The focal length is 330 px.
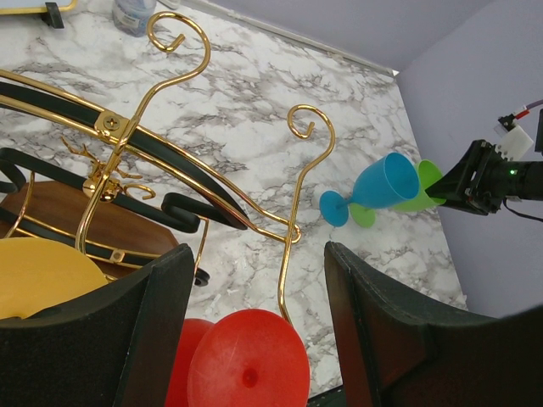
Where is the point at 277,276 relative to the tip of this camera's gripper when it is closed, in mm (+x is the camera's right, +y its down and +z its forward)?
(11, 93, 390)

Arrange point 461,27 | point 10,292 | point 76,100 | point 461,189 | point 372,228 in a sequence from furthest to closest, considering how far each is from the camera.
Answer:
1. point 461,27
2. point 372,228
3. point 461,189
4. point 76,100
5. point 10,292

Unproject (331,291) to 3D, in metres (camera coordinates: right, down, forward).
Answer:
(0.023, 0.033, 0.133)

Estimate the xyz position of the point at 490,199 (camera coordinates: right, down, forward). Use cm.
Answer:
(34.4, -1.3, 52.3)

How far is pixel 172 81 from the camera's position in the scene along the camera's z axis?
0.231m

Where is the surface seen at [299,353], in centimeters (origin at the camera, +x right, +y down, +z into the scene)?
(1.5, 8.9, 20.4)

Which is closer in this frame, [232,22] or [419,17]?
[232,22]

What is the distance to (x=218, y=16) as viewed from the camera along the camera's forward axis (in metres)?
0.655

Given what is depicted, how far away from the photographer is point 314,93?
2.431 ft

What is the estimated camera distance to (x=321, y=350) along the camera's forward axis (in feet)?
1.773

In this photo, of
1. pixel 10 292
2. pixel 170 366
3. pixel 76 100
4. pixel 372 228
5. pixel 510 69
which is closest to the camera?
pixel 170 366

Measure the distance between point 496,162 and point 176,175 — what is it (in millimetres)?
518

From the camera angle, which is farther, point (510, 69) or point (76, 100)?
point (510, 69)

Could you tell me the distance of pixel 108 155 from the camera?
0.453m

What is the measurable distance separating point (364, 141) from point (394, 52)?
1.074 feet

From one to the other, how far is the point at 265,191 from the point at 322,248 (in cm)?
15.0

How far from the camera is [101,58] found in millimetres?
492

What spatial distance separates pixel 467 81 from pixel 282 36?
49.0cm

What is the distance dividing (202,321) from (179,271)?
18.3cm

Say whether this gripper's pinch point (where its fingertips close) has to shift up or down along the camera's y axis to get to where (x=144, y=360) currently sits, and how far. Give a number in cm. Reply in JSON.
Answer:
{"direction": "down", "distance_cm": 2.3}

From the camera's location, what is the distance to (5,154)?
21.8 cm

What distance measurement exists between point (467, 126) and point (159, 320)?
94.3 cm

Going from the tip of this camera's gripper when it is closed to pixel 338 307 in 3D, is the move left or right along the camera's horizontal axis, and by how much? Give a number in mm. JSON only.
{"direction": "right", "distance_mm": 30}

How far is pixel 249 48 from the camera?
0.671 metres

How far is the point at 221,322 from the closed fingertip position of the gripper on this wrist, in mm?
62

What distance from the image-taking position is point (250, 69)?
655 mm

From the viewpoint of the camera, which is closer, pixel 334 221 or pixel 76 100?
pixel 76 100
